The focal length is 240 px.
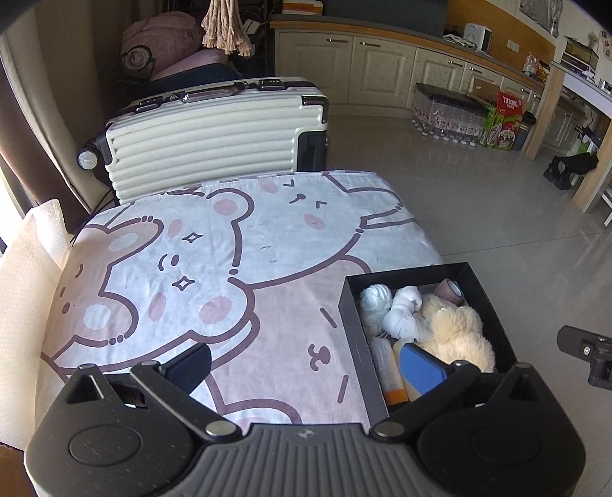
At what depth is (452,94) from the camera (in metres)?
0.98

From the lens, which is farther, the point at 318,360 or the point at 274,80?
the point at 274,80

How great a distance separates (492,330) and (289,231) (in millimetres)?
361

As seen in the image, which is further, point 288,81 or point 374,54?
point 374,54

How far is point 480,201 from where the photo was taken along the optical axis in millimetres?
785

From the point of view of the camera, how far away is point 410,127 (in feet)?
3.81

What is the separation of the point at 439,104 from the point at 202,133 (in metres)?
1.09

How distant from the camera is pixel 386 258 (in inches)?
15.70

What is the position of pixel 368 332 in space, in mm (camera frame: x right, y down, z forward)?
(82, 85, 315)

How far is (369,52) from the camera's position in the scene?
93.6 centimetres

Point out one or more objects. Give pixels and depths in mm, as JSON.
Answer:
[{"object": "cartoon-bear-print cloth worktop", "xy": [237, 244], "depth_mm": 431}]

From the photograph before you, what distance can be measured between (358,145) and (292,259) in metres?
0.81

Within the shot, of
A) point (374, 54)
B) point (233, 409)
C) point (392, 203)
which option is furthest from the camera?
point (374, 54)

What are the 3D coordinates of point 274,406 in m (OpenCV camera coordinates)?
(-0.033, 0.164, 0.269)

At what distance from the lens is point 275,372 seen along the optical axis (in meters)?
0.30

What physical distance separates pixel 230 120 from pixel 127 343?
43.7cm

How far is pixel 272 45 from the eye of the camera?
2.826 ft

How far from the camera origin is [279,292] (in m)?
0.37
